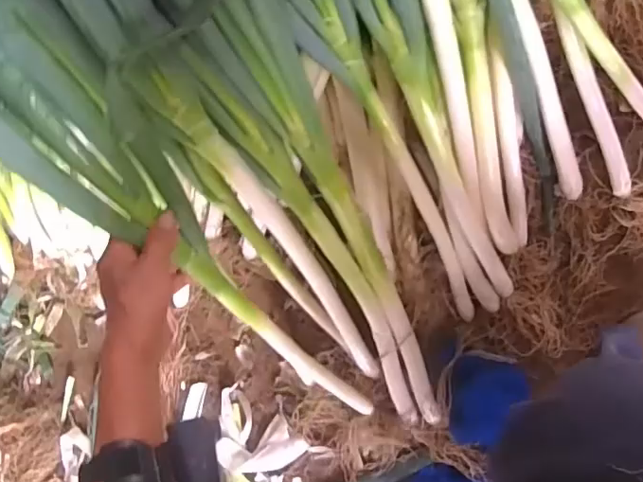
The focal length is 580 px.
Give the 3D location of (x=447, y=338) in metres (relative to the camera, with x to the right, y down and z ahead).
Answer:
(0.155, 0.121, 0.702)

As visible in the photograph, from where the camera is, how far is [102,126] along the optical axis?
464 mm

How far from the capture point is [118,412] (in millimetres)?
397

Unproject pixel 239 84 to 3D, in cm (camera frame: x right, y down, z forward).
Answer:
(-8.6, -16.1, 58.4)

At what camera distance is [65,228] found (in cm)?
100.7

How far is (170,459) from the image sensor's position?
1.301ft

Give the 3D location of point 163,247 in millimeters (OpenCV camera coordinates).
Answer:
(-138, 4, 495)

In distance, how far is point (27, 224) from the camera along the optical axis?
1.06 m

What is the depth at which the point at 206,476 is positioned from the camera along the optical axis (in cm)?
38.2

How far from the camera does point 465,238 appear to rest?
0.66 metres

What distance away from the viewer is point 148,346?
1.436 feet

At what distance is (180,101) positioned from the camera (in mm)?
588
